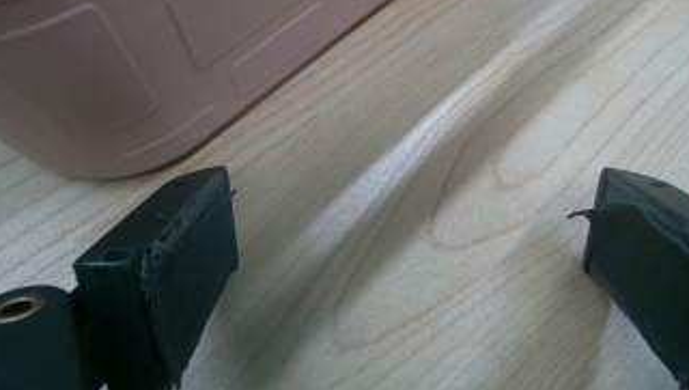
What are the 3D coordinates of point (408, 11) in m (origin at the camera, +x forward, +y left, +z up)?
(0.133, -0.018, 0.052)

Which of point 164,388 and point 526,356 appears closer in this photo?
point 164,388

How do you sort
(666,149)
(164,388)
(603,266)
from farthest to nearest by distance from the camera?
(666,149) → (603,266) → (164,388)

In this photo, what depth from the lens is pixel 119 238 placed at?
66mm

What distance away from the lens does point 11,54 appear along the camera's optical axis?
0.236ft

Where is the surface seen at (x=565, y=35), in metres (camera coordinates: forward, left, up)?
(0.126, -0.061, 0.044)

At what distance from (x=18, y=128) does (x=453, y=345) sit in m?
0.091

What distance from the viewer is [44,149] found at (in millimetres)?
97

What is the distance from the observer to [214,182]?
85 mm

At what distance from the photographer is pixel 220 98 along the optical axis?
0.106 metres

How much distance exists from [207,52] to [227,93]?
0.046 ft

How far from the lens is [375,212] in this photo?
10.6cm

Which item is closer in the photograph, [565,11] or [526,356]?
[526,356]

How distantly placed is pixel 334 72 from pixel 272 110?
0.020 metres

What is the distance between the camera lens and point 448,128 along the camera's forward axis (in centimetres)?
11.4

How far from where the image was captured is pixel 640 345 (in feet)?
0.293

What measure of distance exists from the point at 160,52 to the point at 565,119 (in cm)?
9.3

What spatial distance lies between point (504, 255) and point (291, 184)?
0.051 meters

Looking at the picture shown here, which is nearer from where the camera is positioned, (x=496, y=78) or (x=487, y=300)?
(x=487, y=300)

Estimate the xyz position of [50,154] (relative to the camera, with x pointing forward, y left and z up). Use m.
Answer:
(0.098, 0.059, 0.008)

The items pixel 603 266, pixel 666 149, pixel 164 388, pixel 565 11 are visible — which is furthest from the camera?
pixel 565 11

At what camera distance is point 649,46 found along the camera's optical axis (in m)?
0.123

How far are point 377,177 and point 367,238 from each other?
0.015 m
